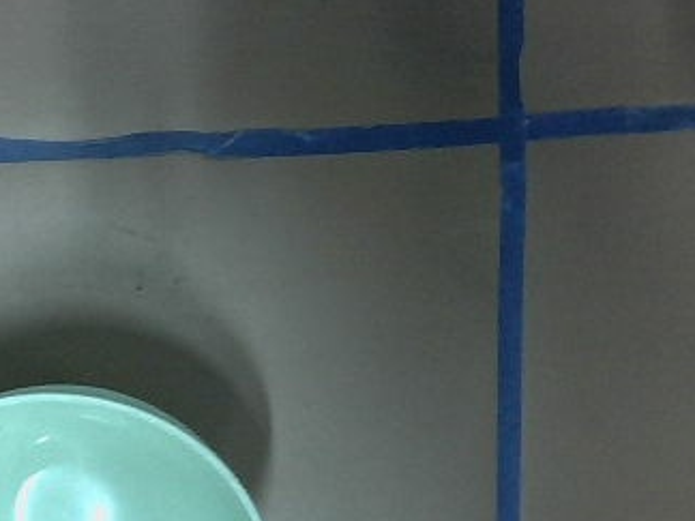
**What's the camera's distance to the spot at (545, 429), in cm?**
Close to 41.7 centimeters.

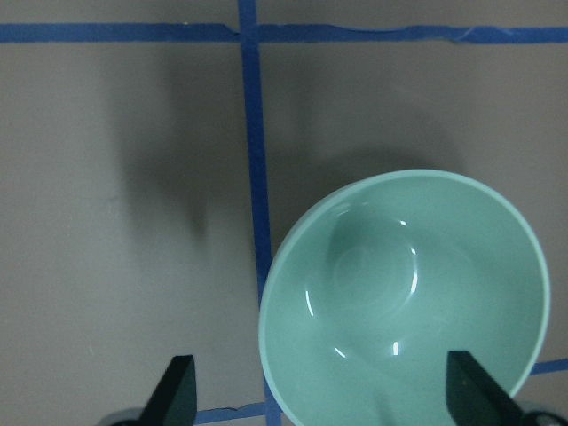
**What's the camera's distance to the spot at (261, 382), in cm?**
Close to 26.9 centimeters.

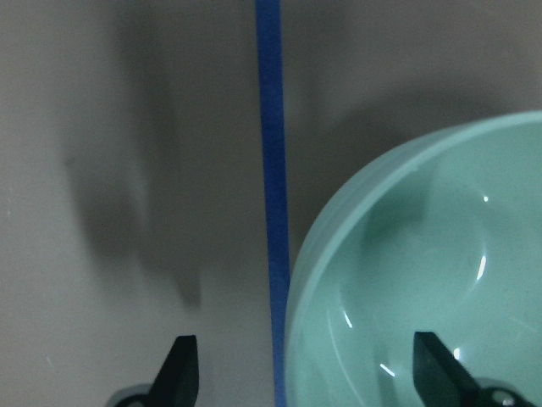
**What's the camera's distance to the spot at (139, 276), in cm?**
Close to 17.0 centimeters.

